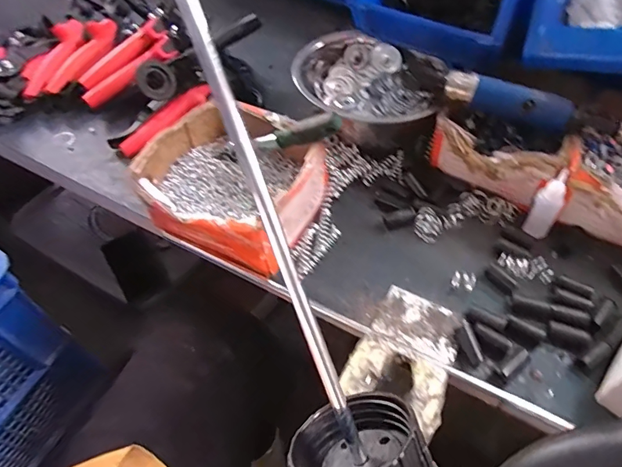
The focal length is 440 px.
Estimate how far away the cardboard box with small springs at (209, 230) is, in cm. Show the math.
Endpoints: (153, 138), (308, 227)
Real span ~ 18.1 cm
Span in pixels = sqrt((308 - 153)**2 + (227 - 138)**2) = 179 px
Distance from the camera = focal length * real span / span in pixels = 440 * 18.1 / 179 = 44.5 cm
